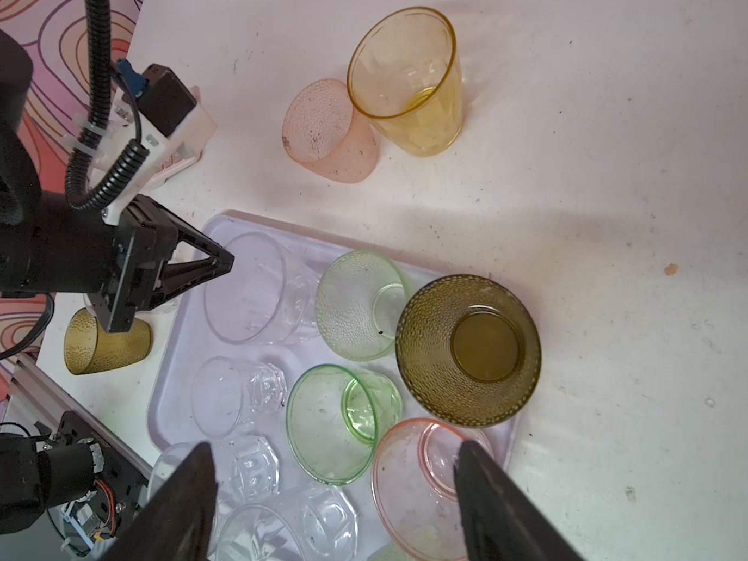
The tray at (x=193, y=344), left of the hand or right of it? Return JSON. Answer: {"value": "left"}
Along the approach axis only, how far from the fingertips to the tray at (x=193, y=344), in inches? Return JSON. Answer: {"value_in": 11.4}
